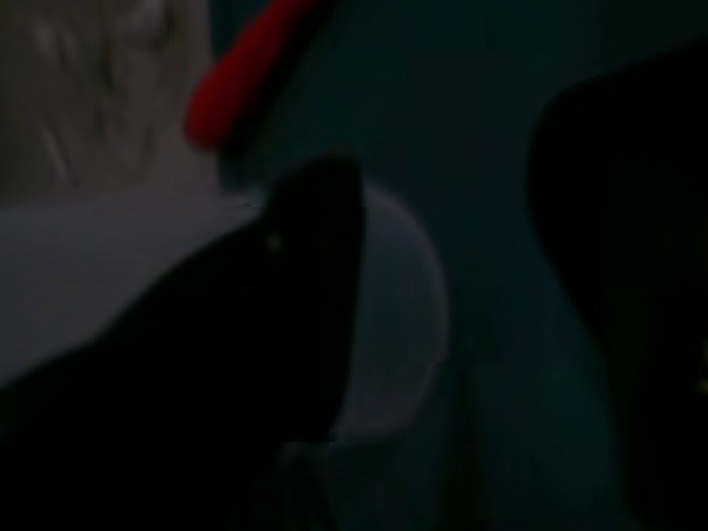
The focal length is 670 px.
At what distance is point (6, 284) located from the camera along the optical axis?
14.3 centimetres

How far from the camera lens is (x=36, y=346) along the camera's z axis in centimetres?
14.3

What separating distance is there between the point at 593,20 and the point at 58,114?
0.329m

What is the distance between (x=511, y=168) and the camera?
0.171m

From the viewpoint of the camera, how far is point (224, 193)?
278 millimetres

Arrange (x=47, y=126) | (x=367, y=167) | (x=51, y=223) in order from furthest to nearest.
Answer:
1. (x=47, y=126)
2. (x=367, y=167)
3. (x=51, y=223)

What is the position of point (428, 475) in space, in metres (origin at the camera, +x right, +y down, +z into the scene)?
(0.023, 0.064, 0.202)

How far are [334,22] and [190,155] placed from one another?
0.099 meters

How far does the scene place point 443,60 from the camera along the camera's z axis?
0.187 metres

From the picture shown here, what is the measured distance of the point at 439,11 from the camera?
0.187 meters

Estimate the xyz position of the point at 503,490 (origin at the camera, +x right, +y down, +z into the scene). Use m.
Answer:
(0.041, 0.062, 0.180)

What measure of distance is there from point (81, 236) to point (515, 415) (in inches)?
4.39

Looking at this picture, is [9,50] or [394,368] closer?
[394,368]

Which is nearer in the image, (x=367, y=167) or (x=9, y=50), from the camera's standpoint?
(x=367, y=167)

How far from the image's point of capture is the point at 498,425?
0.180 metres

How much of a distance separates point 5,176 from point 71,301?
1.162 ft

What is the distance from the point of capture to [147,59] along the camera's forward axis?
321 mm

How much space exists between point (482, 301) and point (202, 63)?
0.552ft

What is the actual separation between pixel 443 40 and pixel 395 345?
3.42 inches

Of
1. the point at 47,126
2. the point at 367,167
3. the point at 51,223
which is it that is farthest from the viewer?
the point at 47,126

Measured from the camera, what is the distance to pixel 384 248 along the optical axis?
0.191 metres

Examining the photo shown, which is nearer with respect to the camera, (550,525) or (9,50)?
(550,525)

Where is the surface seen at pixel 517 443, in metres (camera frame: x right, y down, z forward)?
(0.044, 0.048, 0.175)
